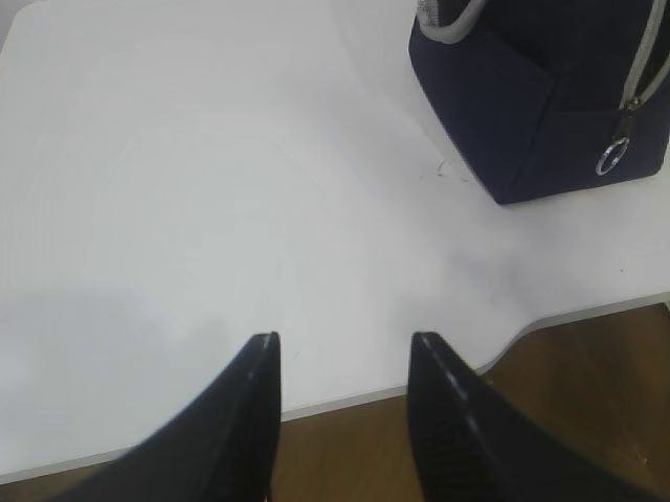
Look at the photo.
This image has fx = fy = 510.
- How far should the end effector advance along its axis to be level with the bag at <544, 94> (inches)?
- 9.2 in
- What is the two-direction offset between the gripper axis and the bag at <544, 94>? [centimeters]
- 12.6 cm right, then 4.1 cm up
